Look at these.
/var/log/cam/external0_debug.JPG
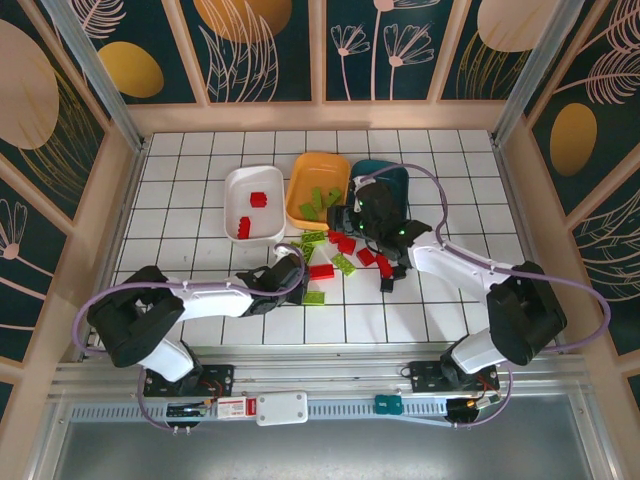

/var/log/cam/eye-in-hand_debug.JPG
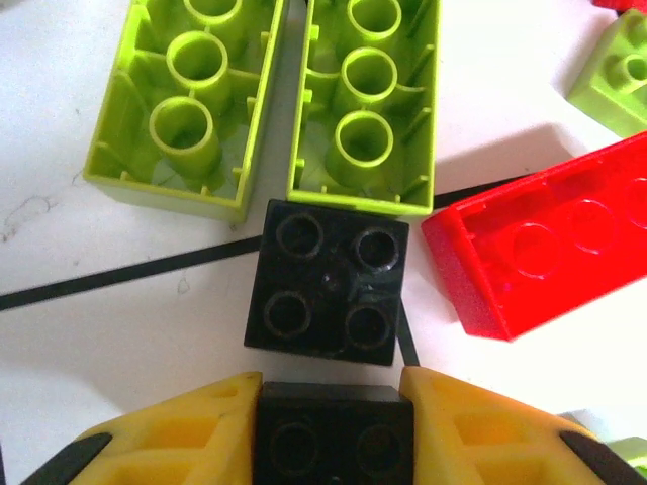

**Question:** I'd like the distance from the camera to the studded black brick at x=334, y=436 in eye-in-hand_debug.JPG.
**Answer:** Around 7.6 cm

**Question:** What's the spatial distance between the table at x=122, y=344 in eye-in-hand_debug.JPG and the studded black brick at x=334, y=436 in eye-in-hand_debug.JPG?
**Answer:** Around 5.6 cm

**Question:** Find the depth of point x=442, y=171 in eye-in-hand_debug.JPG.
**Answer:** Around 11.3 cm

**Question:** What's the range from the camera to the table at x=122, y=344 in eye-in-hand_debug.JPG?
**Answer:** Around 9.6 cm

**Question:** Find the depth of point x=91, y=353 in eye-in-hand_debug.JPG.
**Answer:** Around 9.5 cm

